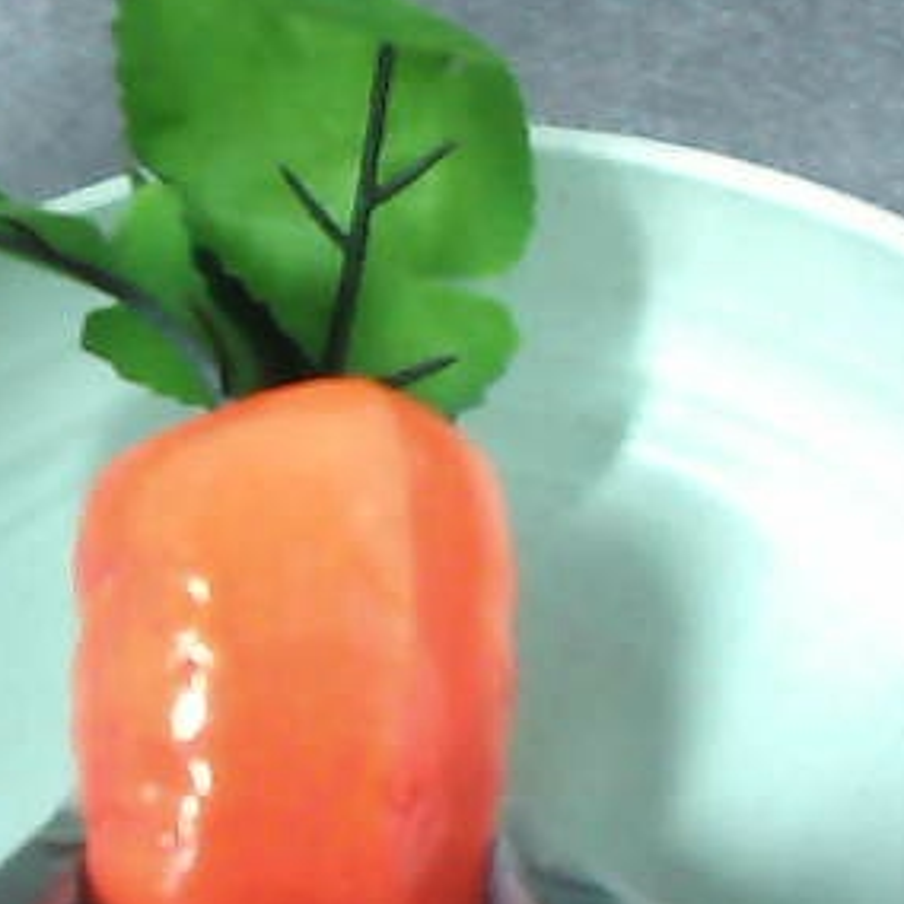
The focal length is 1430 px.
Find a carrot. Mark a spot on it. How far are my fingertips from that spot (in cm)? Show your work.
Where the fingertips would meet: pixel (288, 838), depth ~ 13.4 cm
Carrot: pixel (297, 558), depth ~ 11.3 cm
Ahead = object depth - fingertip depth = 11.3 - 13.4 = -2.1 cm
Right of the fingertips ~ 0.1 cm
Down from the fingertips ~ -2.6 cm
Distance = sqrt(ahead**2 + right**2 + down**2) = sqrt((-2.1)**2 + 0.1**2 + (-2.6)**2) = 3.3 cm
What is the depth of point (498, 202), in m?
0.14
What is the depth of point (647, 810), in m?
0.15
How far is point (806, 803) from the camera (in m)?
0.15
